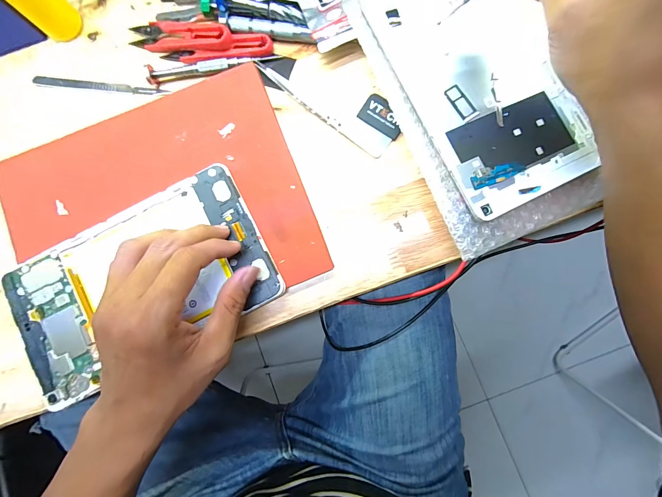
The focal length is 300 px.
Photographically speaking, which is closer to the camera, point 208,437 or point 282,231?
point 282,231

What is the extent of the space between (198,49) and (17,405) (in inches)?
13.71

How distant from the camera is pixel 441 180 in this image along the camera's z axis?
227 mm

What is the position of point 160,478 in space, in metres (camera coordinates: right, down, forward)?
(-0.220, 0.296, 0.384)

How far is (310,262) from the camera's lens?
0.241 meters

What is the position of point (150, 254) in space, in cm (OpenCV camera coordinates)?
(-11.3, 0.4, 18.6)

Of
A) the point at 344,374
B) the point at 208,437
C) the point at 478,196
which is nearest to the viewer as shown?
the point at 478,196

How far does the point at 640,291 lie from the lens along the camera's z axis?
0.222m

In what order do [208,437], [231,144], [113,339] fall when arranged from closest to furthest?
[113,339] < [231,144] < [208,437]

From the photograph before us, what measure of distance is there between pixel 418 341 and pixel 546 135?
0.683ft

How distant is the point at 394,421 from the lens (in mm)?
306

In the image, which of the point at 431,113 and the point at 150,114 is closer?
the point at 431,113

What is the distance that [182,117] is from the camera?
0.861 feet

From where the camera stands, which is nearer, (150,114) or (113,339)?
(113,339)

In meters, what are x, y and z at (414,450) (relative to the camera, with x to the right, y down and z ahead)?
(0.087, 0.210, 0.309)

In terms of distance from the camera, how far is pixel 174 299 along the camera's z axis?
0.173 m

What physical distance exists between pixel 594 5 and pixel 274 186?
21.7cm

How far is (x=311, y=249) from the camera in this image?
24.1cm

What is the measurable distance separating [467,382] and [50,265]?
1031mm

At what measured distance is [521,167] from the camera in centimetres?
22.8

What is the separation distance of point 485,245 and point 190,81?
0.944 ft

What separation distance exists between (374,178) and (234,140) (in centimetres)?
12.5

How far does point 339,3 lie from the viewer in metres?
0.244
